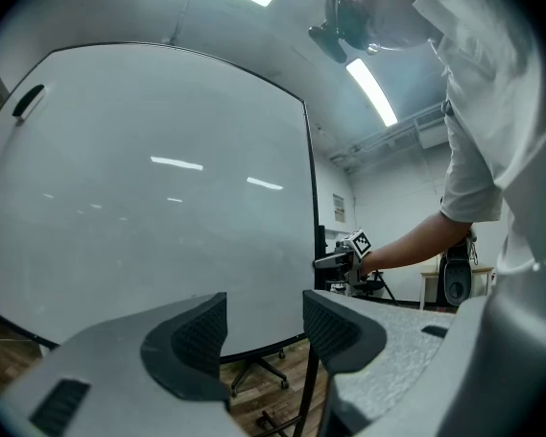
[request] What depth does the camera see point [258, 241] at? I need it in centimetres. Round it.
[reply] 32 centimetres
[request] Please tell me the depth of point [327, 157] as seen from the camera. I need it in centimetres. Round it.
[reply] 305 centimetres
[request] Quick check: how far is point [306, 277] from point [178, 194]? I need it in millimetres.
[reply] 360 millimetres
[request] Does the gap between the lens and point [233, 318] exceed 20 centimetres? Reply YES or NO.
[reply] YES
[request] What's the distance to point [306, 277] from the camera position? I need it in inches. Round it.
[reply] 15 inches
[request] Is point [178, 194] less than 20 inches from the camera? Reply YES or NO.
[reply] YES
